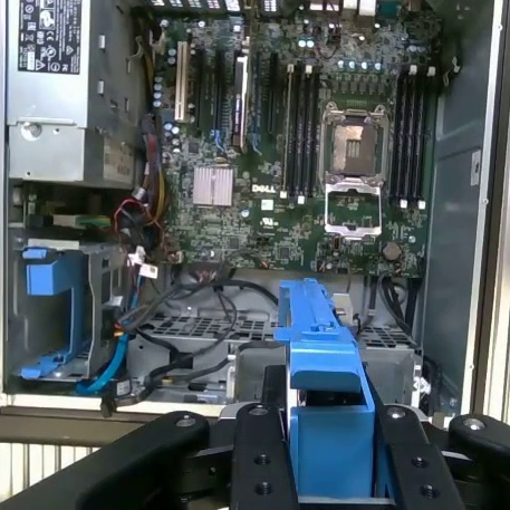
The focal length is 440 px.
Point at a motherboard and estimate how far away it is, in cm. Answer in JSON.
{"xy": [294, 118], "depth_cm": 49.2}
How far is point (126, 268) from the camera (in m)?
0.451
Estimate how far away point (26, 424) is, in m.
0.366
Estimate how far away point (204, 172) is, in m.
0.493
